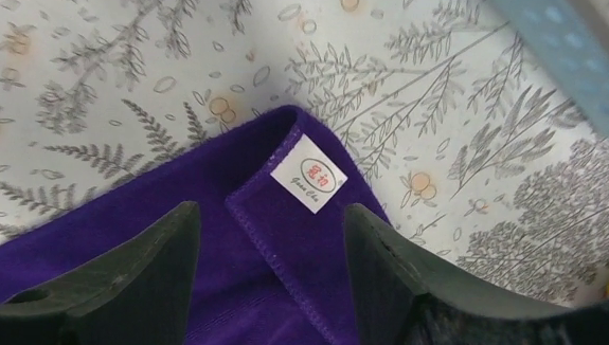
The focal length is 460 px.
The range from the camera to the label near (308, 173) is 22.2 centimetres.
Seen from the camera, the point at (286, 234) lies at a depth of 22.8 centimetres.
The distance of the point at (288, 325) from the label near (308, 173) is about 8.4 centimetres.
